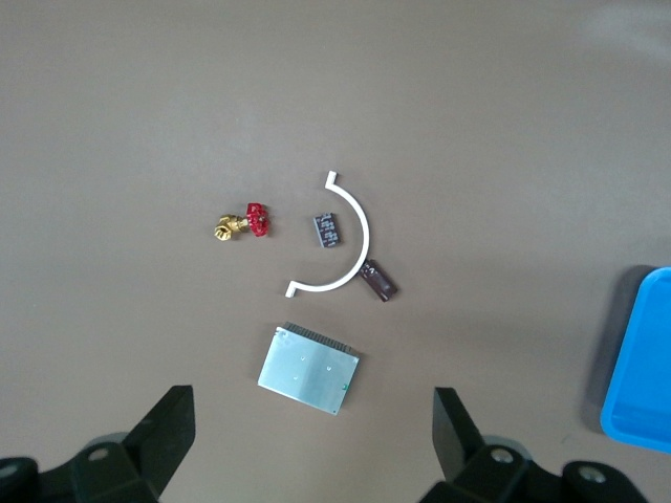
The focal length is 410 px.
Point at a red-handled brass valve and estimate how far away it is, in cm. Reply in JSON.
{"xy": [257, 222], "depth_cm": 58.3}
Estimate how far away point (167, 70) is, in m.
0.610
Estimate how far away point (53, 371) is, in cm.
68.6
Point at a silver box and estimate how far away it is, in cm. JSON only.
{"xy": [308, 367], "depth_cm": 60.5}
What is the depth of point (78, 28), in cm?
61.4
